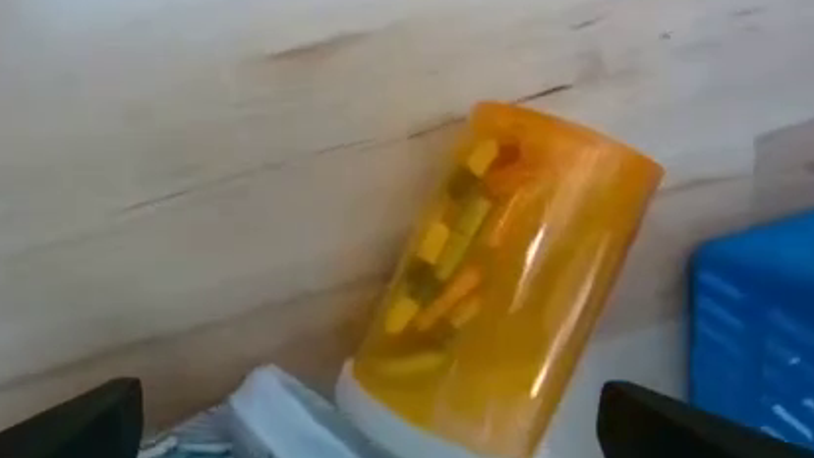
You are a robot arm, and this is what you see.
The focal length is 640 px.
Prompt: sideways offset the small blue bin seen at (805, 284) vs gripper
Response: Measured left/right from the fingertips, the small blue bin sits 8.9 cm to the right.

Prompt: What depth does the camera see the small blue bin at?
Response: The small blue bin has a depth from the camera of 12.9 cm.

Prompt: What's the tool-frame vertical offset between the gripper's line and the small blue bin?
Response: According to the wrist camera, the small blue bin sits relative to the claw's center line at 1.2 cm up.

